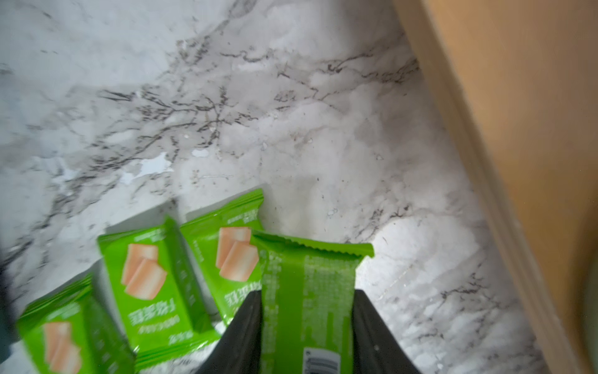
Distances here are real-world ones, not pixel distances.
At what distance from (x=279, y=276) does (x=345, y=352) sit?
0.03m

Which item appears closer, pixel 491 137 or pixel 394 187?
pixel 491 137

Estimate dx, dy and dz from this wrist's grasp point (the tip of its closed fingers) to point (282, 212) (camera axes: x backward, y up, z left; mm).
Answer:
(-45, 34, 13)

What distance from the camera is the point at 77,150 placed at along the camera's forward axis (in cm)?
13.1

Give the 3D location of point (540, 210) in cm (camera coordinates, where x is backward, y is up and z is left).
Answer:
(-7.0, -0.8, -8.1)

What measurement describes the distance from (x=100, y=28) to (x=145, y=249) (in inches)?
5.06

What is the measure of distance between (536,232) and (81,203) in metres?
0.23

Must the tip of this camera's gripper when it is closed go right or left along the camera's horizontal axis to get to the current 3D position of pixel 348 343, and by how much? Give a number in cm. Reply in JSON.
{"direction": "right", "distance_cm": 1.7}

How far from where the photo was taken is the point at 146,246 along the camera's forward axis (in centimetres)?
12.3

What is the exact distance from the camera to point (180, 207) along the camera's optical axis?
137 mm

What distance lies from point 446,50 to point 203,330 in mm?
173

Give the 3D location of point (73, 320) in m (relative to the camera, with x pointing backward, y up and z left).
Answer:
(-0.121, -0.073, 0.132)

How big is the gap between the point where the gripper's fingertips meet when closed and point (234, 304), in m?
0.06

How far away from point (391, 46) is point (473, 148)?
0.324 feet

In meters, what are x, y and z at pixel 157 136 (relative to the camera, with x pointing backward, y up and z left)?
(-0.133, 0.029, 0.091)

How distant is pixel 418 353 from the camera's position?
150 millimetres

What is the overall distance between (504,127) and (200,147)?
14.7 centimetres

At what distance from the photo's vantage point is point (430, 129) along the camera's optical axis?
14.3 cm

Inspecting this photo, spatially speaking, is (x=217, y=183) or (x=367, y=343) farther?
(x=217, y=183)

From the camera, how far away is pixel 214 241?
125mm

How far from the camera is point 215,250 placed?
126 millimetres

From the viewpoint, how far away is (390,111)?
14.0cm

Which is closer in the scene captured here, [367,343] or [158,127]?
[367,343]

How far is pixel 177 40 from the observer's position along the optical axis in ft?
0.43

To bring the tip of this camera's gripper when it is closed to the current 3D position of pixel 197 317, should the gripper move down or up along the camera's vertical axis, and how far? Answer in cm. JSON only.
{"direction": "down", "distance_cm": 2.6}
